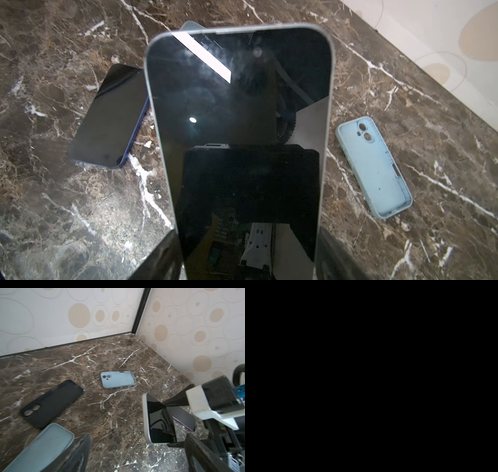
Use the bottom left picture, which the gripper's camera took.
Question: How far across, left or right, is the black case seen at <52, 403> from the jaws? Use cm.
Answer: 25.0 cm left

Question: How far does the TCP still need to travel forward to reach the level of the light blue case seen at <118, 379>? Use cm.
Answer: about 34.3 cm

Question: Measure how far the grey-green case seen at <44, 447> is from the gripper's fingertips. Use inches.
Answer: about 11.3 in

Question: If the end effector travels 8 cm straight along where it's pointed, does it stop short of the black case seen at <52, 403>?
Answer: yes

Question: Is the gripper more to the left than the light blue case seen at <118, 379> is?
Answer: no

